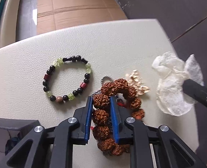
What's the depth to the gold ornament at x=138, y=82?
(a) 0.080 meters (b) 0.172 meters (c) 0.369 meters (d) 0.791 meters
b
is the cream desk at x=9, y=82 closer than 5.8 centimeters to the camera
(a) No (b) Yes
a
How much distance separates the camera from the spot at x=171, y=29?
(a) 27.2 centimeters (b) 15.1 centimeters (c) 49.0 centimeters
c
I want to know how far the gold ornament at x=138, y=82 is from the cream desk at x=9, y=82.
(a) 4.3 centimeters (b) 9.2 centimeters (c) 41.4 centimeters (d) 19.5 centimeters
d
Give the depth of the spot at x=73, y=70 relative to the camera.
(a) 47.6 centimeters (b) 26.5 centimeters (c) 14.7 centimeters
c
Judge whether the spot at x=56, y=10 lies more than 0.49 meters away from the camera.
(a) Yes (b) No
a
